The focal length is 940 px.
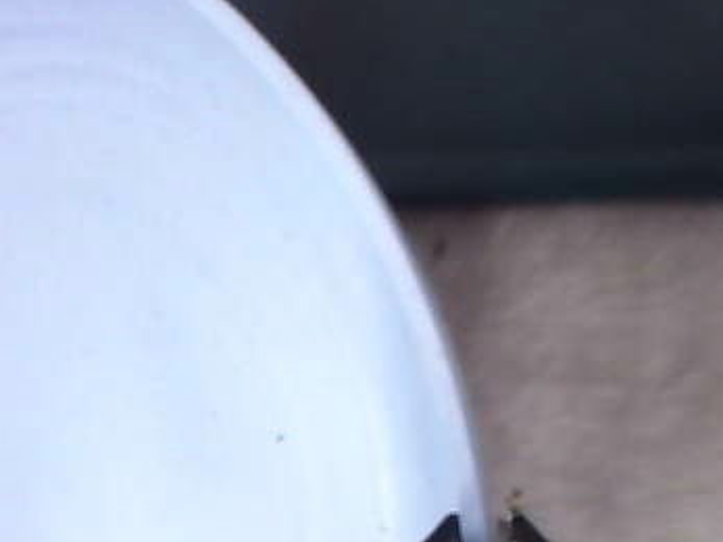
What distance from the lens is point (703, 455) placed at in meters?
0.22

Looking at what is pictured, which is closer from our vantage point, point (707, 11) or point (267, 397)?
point (267, 397)

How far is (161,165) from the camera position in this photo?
0.16 m

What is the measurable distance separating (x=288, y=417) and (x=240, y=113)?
0.165 feet

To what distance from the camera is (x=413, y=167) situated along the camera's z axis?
0.879 feet

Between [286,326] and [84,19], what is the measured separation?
0.06 m

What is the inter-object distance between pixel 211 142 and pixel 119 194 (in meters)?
0.02

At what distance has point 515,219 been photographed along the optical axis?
25.6cm

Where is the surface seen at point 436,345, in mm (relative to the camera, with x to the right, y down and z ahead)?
(10, 9, 121)

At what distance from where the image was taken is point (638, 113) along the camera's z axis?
0.789 feet

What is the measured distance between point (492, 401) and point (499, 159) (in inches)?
2.60

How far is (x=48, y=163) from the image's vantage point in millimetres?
175

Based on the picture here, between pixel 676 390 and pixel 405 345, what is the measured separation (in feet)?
0.37

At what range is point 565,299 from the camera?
0.25m

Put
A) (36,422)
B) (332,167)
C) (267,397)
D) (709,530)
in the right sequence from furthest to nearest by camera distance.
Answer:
(709,530) > (36,422) > (267,397) > (332,167)

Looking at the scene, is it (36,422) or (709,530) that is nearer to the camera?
(36,422)

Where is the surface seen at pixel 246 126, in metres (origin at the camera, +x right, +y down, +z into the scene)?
(-0.017, -0.022, 0.151)

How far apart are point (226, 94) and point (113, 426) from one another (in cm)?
6.7

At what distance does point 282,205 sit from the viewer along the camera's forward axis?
0.499 ft

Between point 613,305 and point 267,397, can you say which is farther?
point 613,305

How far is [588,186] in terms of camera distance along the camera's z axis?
9.56 inches

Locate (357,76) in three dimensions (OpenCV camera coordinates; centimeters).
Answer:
(-0.1, -5.7, 28.3)

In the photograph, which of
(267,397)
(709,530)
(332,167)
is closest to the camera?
(332,167)
